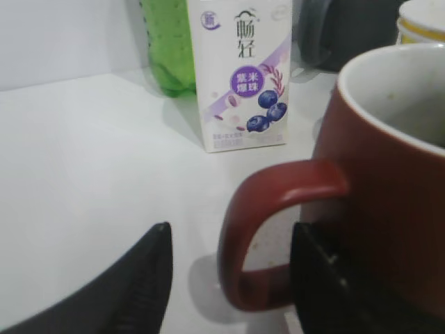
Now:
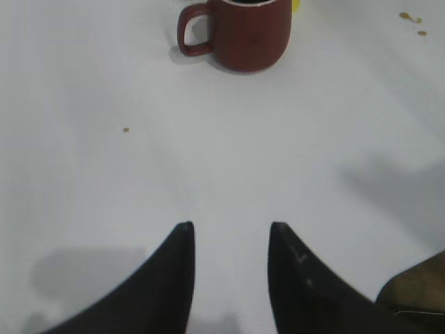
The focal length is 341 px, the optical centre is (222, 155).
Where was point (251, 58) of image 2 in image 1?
out of view
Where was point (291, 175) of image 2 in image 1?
out of view
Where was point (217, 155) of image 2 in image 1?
out of view
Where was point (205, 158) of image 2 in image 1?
out of view
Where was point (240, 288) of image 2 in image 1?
out of view
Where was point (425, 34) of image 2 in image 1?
out of view
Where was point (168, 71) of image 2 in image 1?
out of view
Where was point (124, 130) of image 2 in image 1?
out of view
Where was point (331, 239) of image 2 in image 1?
out of view
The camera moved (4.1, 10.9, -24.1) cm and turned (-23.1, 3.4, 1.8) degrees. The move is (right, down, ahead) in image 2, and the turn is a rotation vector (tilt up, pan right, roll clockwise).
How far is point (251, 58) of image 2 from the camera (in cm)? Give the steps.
Same point in image 1: out of view, so can't triangulate
Depth ≈ 34.9 cm
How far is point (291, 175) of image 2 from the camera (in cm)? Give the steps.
Same point in image 1: out of view, so can't triangulate
Depth ≈ 30.3 cm
